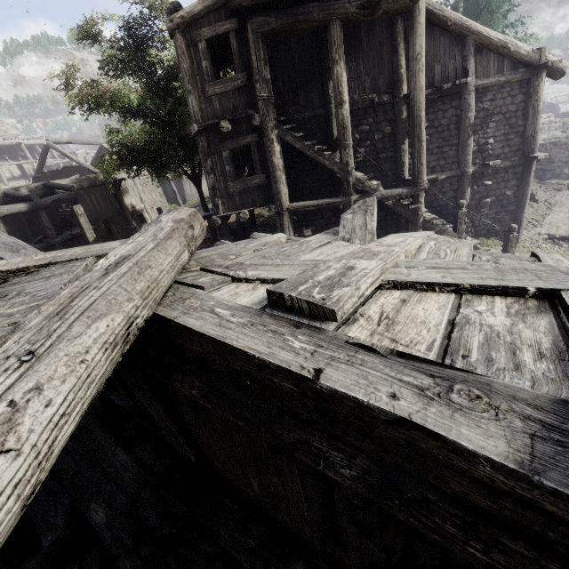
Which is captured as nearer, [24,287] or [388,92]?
[24,287]

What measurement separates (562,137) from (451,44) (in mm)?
15497

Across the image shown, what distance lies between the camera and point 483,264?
86.7 inches

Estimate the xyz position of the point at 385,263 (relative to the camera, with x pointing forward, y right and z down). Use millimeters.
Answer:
(2176, 772, -160)

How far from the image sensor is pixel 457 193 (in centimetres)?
1165

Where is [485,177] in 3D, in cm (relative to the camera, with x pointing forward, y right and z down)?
(1141, 807, -430)

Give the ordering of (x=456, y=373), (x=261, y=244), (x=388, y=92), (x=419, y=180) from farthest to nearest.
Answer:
(x=388, y=92), (x=419, y=180), (x=261, y=244), (x=456, y=373)

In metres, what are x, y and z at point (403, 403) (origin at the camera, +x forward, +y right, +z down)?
(1.15, 0.48, 0.48)

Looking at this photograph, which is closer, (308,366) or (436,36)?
(308,366)

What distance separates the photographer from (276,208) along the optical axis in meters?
9.77

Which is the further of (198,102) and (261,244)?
(198,102)

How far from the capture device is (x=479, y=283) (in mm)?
1928

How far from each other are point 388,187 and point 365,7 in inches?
223

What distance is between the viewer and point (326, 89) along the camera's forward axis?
1012 centimetres

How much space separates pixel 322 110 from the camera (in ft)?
34.3

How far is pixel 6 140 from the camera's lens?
32.6 metres

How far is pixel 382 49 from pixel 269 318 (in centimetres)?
1203

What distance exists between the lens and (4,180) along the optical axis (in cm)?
3144

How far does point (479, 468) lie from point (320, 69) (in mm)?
12145

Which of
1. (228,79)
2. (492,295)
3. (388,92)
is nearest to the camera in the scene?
(492,295)

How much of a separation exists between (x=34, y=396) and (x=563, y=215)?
805 inches

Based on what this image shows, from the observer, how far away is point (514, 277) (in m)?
1.98

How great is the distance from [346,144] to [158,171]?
36.5ft
